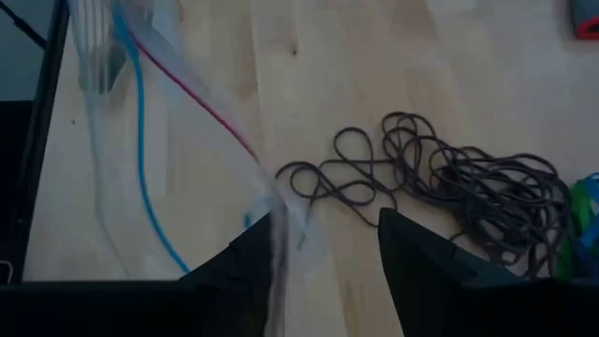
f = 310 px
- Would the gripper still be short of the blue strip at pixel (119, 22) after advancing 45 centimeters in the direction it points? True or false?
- False.
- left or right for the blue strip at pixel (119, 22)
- Left.
